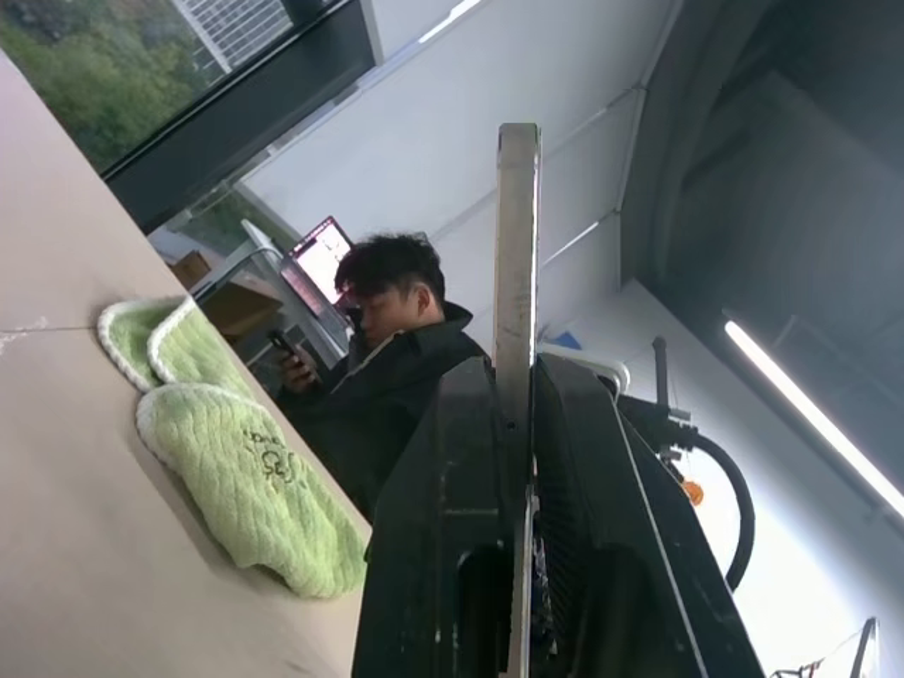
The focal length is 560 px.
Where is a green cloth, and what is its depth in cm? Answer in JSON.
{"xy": [264, 504], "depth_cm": 37.7}
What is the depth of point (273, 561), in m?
0.364
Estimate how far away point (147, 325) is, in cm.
43.8
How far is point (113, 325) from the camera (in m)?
0.394
